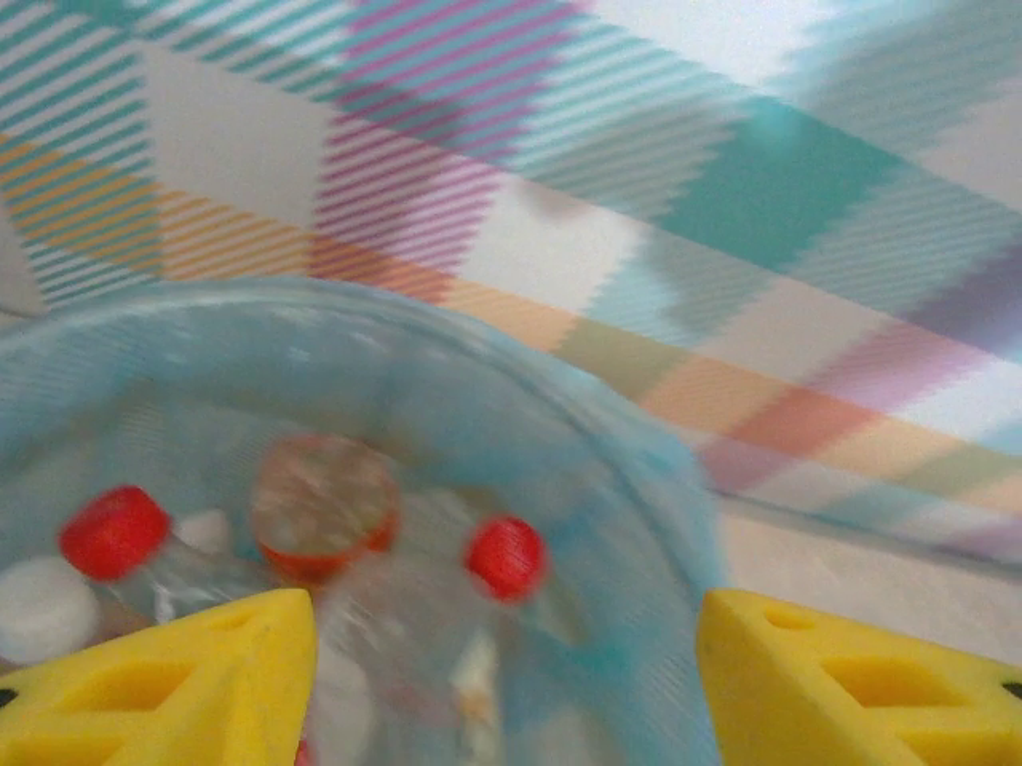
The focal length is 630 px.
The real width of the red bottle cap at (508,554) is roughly 0.03 m.
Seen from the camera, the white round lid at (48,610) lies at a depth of 0.20 m.
